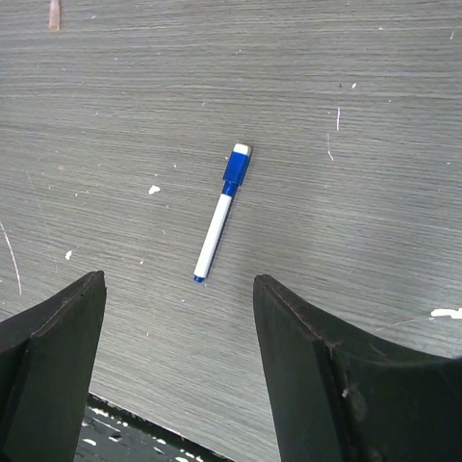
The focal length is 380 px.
Q: Determine if the end effector, advanced 7 centimetres along its pointing direction, would still be short of the blue pen at [222, 212].
A: Yes
Q: Tell me whether the blue pen at [222, 212] is left or right of the end effector. Tell me briefly.
A: From what I can see, right.
